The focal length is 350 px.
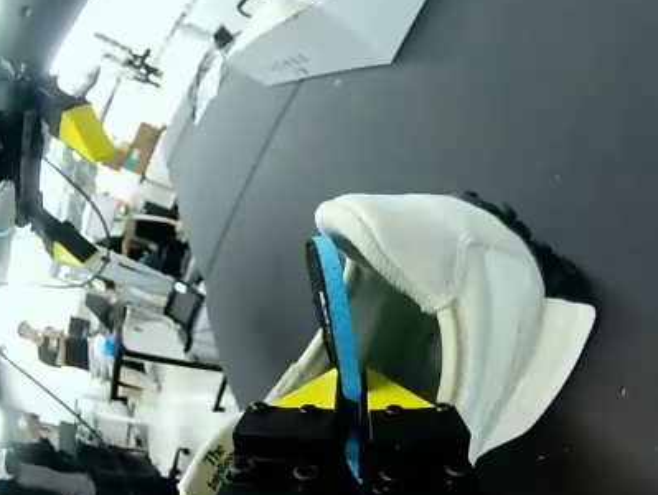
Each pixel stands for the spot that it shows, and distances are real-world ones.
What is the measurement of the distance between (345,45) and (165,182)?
447.9cm

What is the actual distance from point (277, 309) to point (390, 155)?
0.183 m

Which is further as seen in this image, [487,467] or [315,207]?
[315,207]

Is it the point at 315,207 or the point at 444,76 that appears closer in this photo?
the point at 444,76

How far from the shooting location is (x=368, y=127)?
0.316 meters

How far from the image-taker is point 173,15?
316.8 centimetres

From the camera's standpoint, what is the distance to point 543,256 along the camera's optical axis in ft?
0.515

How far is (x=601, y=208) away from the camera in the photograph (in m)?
0.137

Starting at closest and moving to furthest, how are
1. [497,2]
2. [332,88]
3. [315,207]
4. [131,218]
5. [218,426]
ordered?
[497,2]
[315,207]
[332,88]
[218,426]
[131,218]

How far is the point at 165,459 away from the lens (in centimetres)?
286.8

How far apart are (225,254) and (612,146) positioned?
1.595ft

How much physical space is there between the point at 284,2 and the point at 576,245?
66.8 centimetres

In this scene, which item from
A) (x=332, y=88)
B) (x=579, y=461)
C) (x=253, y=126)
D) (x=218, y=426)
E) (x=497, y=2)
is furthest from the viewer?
(x=218, y=426)

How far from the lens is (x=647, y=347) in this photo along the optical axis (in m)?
0.101

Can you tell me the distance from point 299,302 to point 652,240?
0.279 meters

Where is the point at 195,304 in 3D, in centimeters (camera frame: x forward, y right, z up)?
(182.8, -74.4, -31.3)

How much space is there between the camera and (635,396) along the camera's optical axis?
98 millimetres

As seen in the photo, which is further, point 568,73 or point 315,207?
point 315,207

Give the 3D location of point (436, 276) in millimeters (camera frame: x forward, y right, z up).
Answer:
(95, 30, -8)

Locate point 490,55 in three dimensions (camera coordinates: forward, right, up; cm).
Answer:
(22.0, 12.2, 14.9)

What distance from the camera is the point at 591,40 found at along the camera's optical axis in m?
0.151

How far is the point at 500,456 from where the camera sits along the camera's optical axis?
5.53 inches

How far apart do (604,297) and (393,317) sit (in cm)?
10.5
